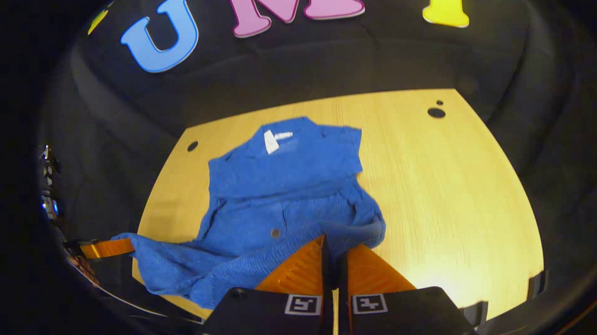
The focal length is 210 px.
Q1. Could you check if the tabletop at [450, 196] is closer to the camera than 100 millimeters? Return a boolean.
A1. False

Q2. Estimate depth: the point at [418, 231]. [mm] Reply in plain English.
A2. The camera is 288 millimeters from the point at [418, 231].

Q3. which one closer to camera, the point at [398, 202] or the point at [313, 289]? Reply in plain English.
A3. Looks like the point at [313, 289].

Q4. Is the point at [215, 34] less than 200 millimeters out from the lens? Return a boolean.
A4. False

Q5. The point at [398, 202] and the tabletop at [450, 196]: distance? [mm] Reply in plain English.
A5. It's about 110 millimeters.

Q6. Find the distance between the point at [313, 289] and the point at [363, 159]. [mm] Reply in plain English.
A6. I'd say 393 millimeters.

Q7. So is the point at [427, 47] further from the camera than 710 millimeters, would you say? Return a boolean.
A7. False

Q8. How far is the point at [363, 159] from where the picture was taken? [mm] Reply in plain English.
A8. Its depth is about 435 millimeters.

